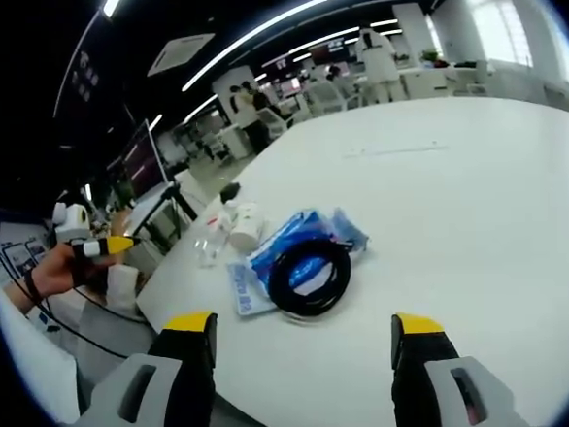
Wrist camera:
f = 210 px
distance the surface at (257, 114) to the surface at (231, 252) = 2.77 meters
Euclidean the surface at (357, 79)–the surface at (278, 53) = 2.73 meters
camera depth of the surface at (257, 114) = 2.71 meters
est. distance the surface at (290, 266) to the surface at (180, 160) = 5.54 meters
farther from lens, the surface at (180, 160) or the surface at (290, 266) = The surface at (180, 160)
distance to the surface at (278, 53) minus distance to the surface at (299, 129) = 2.85 meters
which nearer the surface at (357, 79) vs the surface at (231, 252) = The surface at (231, 252)
